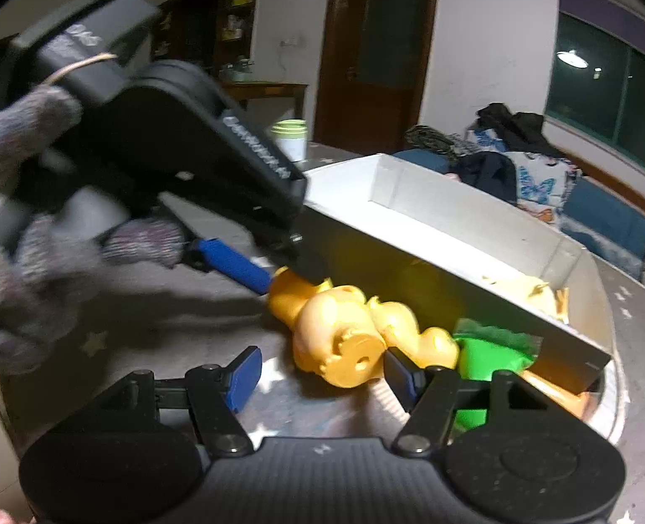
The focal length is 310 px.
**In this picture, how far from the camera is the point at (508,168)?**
The camera is 110.6 cm from the point at (508,168).

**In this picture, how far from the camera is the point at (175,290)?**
The camera is 23.2 cm from the point at (175,290).

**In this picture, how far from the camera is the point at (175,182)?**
The camera is 11.8 cm from the point at (175,182).

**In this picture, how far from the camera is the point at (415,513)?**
The camera is 3.5 cm from the point at (415,513).

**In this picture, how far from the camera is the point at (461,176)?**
The camera is 115.6 cm from the point at (461,176).

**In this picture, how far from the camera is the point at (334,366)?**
The camera is 13.1 cm from the point at (334,366).

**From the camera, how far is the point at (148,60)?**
It's roughly 325.8 cm from the lens.

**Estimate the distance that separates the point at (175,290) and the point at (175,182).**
Close to 14.0 cm.

